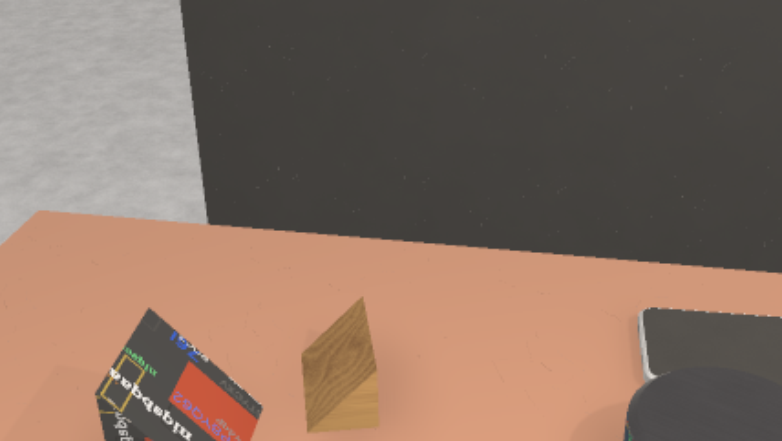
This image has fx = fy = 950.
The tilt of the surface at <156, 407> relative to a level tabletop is 46 degrees.
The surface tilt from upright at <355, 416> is 0 degrees.
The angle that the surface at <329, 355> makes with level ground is 45 degrees.
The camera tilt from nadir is 61 degrees.
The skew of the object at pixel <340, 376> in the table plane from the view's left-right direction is 82 degrees.
